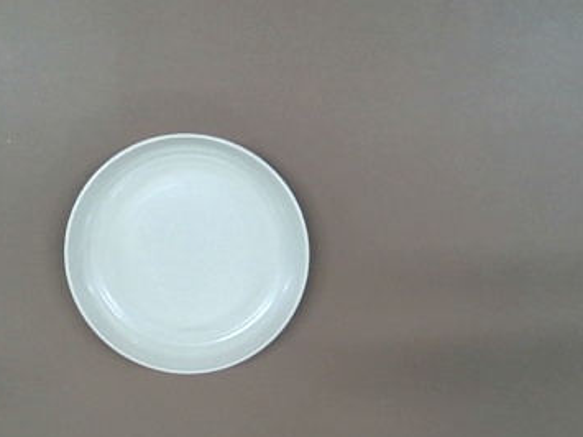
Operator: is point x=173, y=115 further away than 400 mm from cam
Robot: yes
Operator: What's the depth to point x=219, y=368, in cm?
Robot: 53.3 cm
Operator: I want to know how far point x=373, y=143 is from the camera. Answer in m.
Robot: 0.537 m
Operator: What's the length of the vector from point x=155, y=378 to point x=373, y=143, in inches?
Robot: 10.9 in
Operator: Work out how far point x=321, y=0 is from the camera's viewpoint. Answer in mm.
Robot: 519 mm
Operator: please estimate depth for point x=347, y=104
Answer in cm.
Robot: 53.1 cm
